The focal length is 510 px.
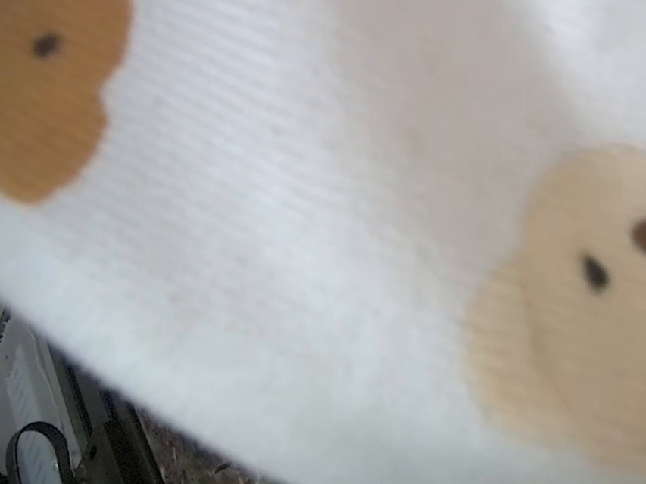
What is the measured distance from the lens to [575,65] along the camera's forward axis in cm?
5.1

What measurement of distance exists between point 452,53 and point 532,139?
0.013m

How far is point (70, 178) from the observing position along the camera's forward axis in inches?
2.53

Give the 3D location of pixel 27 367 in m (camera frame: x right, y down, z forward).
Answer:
(-0.214, 0.085, 0.470)

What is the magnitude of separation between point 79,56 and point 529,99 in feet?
0.171

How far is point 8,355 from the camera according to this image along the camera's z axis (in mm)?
505

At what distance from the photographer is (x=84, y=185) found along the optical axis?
0.063 m

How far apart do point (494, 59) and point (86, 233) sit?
4.8cm

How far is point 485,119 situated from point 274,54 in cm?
2.4

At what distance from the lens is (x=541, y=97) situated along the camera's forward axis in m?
0.053

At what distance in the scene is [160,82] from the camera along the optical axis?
0.060m

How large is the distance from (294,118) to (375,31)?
12 millimetres

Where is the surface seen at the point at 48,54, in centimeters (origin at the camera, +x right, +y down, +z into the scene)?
(-3.1, -2.1, 6.7)

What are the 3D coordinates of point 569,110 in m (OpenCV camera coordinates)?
(0.028, -0.014, 0.052)

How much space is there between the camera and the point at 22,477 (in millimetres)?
376

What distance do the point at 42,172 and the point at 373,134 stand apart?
38 millimetres

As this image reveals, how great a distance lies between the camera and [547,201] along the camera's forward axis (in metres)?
0.054

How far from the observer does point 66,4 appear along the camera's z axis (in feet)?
0.218
